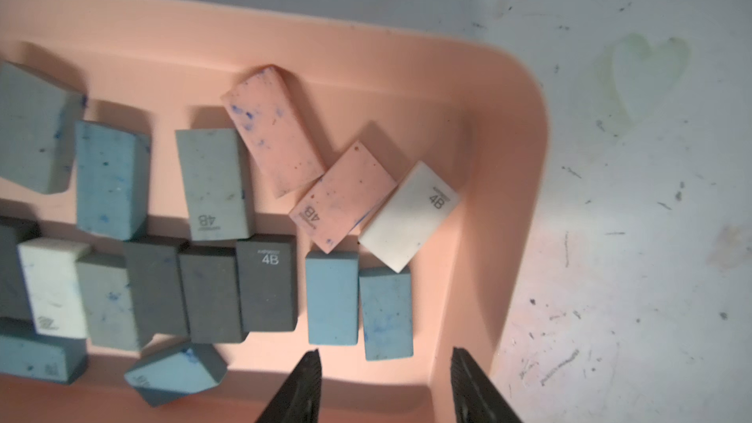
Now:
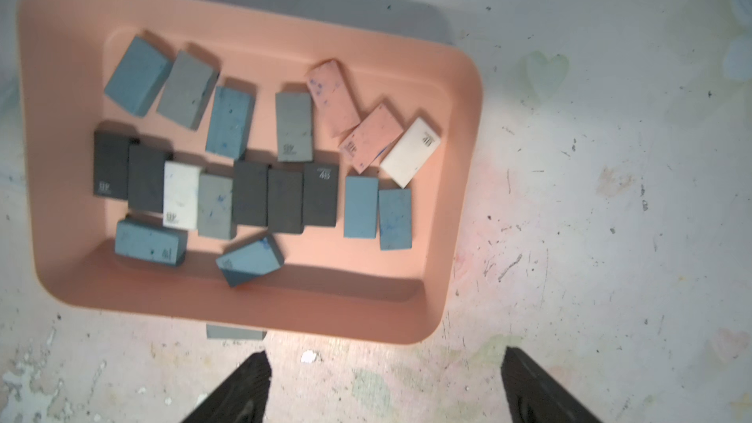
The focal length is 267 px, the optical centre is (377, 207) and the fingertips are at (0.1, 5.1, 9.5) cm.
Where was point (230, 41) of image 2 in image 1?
[95, 40]
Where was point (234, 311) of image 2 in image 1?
out of view
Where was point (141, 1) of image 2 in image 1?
out of view
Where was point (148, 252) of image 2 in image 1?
[24, 368]
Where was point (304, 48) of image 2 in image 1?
[220, 49]
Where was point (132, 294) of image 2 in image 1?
out of view
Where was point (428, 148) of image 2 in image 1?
[438, 211]
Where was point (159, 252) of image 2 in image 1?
[40, 367]
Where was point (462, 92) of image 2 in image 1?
[503, 119]
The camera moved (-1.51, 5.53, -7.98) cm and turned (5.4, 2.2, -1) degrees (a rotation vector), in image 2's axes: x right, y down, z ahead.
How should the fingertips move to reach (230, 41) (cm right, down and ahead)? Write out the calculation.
Same point in image 1: (95, 40)
Lens distortion: small
With the camera's turn undone = (95, 40) rotated by (-5.4, -2.2, 1) degrees = (91, 62)
Disparity in x = 91 - 230 = -139 px
Pixels from centre = 91 - 377 = -286 px
Depth = (focal length × move right - pixels from centre × move ahead) / disparity = (267 × (-1.51) - (-286) × (-7.98)) / (-139) = (-403.17 - 2282.28) / (-139) = -2685.45 / (-139) = 19.3 cm
Right of the camera ≈ -10.7 cm
Down from the camera ≈ -11.3 cm
From the fingertips = (right, down, depth) - fingertips = (-10.7, -11.3, 19.3) - (0.1, 5.1, 9.5) = (-10.8, -16.4, 9.8) cm
Would closing now pinch that exact spot? no
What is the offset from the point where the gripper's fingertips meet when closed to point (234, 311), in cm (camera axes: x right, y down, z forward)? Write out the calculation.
Same point in image 1: out of view, so can't triangulate
Depth ≈ 19.4 cm
Right of the camera ≈ -10.5 cm
Down from the camera ≈ 7.0 cm
From the fingertips = (right, down, depth) - fingertips = (-10.5, 7.0, 19.4) - (0.1, 5.1, 9.5) = (-10.6, 1.9, 9.9) cm
Would closing now pinch that exact spot? no
